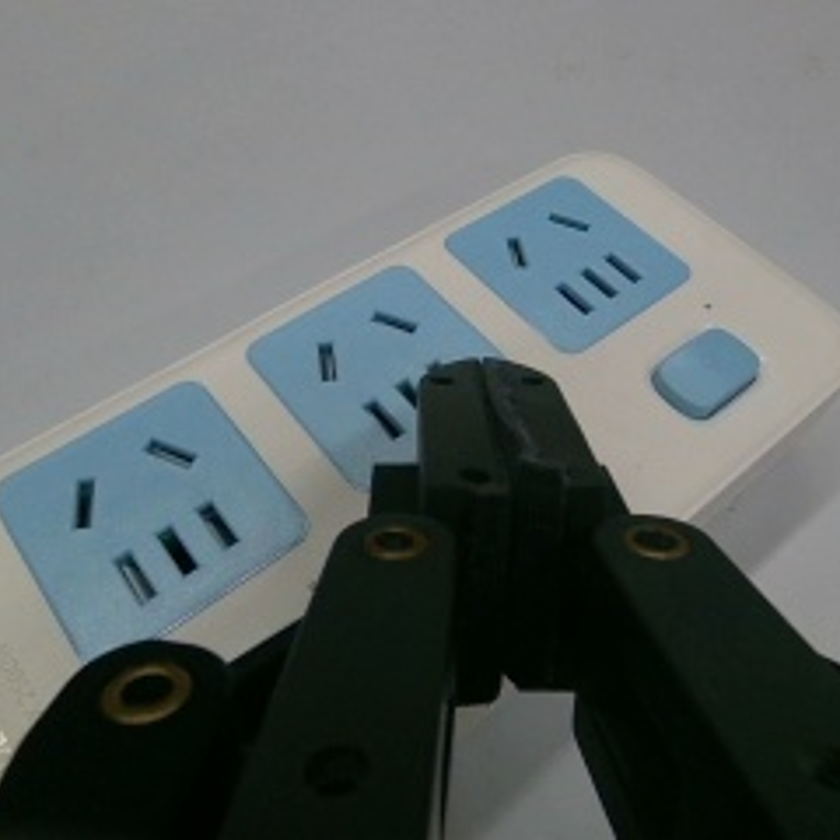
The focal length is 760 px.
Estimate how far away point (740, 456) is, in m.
0.118
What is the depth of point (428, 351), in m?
0.125
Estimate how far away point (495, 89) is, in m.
0.213
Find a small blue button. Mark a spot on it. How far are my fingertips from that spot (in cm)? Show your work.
Where the fingertips would meet: at (492, 470), depth: about 11.4 cm
Small blue button: at (708, 372), depth: about 12.4 cm
Forward = object depth - fingertip depth = 12.4 - 11.4 = 1.0 cm
Right of the fingertips: about 3.6 cm
Down from the fingertips: about -1.5 cm
Straight-line distance = sqrt(forward^2 + right^2 + down^2) = sqrt(1.0^2 + 3.6^2 + (-1.5)^2) = 4.0 cm
